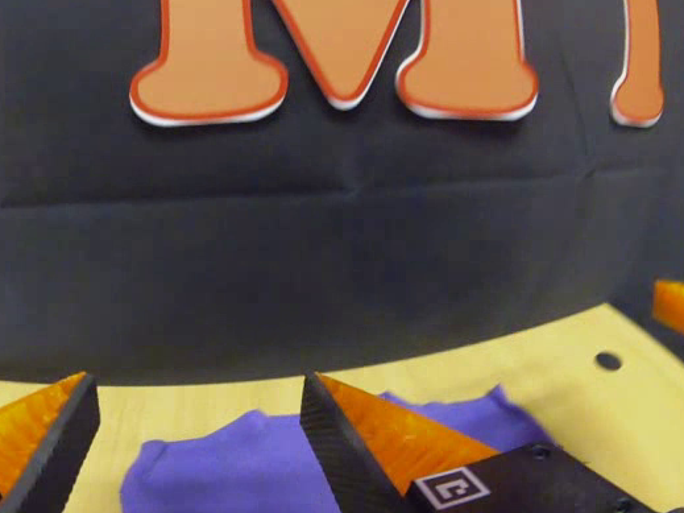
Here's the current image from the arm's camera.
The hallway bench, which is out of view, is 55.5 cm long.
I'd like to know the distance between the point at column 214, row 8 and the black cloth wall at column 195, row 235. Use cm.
23
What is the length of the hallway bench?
The hallway bench is 55.5 cm long.
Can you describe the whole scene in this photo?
A pale wooden table with a crumpled purple cloth on it stands in front of a dark fabric backdrop. Large orange letter cutouts hang on the backdrop, only partly in view. Black and orange gripper fingers reach in along the lower part of the photo.
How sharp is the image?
Slightly soft and blurry
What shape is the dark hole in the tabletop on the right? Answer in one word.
Round
